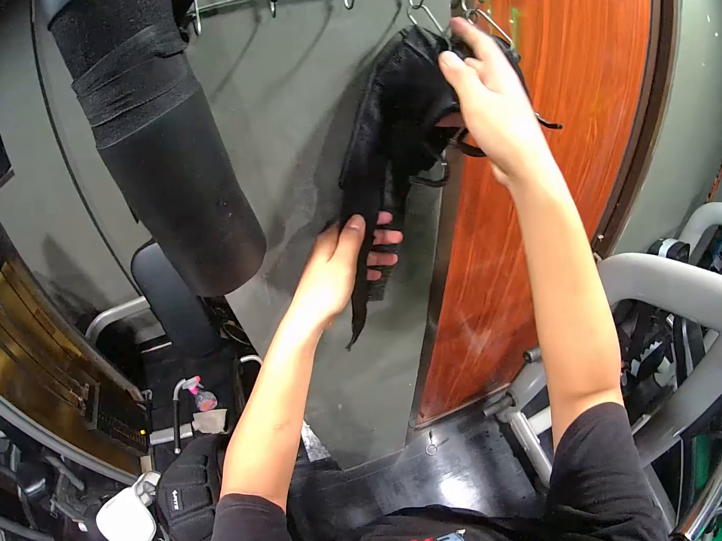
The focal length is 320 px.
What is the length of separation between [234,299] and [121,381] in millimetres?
1795

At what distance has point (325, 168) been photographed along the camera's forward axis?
1.061ft

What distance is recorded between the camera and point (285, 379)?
0.964 feet

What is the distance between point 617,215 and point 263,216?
3.195 feet

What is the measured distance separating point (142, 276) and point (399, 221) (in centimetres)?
121.2

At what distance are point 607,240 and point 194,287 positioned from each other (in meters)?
1.062

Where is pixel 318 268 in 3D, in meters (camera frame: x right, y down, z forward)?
(-0.041, -0.002, 0.301)

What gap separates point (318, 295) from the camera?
29.7 centimetres

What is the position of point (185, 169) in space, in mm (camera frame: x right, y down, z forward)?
(-129, -74, 198)

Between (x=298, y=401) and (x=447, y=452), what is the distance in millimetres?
1290

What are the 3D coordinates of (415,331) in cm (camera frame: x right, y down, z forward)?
(10.6, 11.9, 60.5)

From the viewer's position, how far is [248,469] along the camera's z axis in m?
0.279

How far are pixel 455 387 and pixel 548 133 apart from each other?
3.248 feet

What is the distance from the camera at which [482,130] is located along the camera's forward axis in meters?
0.198

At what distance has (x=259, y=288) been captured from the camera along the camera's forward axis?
0.397 m

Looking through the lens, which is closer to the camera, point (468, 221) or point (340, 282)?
point (340, 282)

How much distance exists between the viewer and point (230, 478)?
0.283 meters

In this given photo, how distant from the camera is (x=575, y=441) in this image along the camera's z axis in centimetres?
20.3

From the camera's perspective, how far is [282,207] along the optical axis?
1.096 ft
